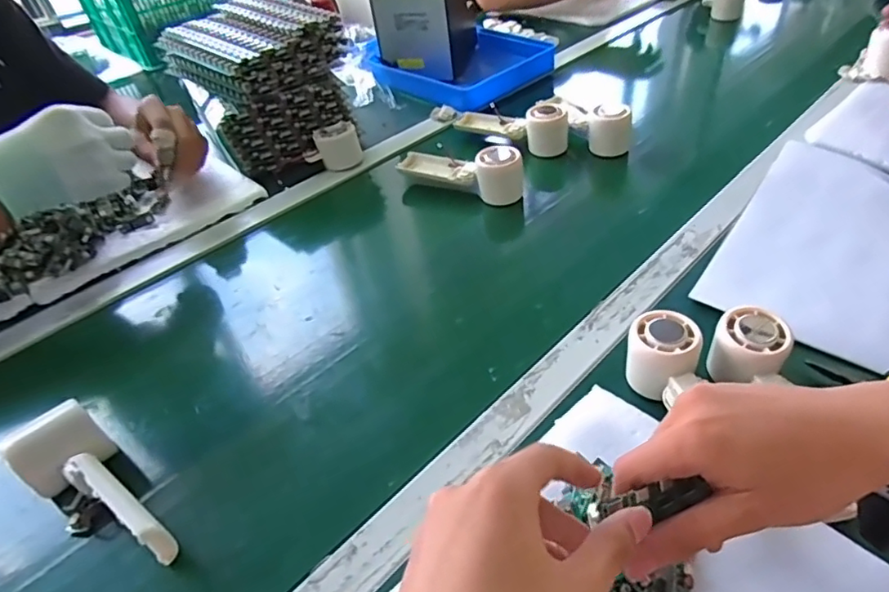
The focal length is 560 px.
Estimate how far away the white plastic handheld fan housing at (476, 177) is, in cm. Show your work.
Endpoints: (398, 170), (524, 170)
Physical span ≈ 15.9 cm
Span in the image = 524 − 398 = 126 px
Distance = focal length × physical span / span in the image = 560 × 15.9 / 126 = 70.7 cm
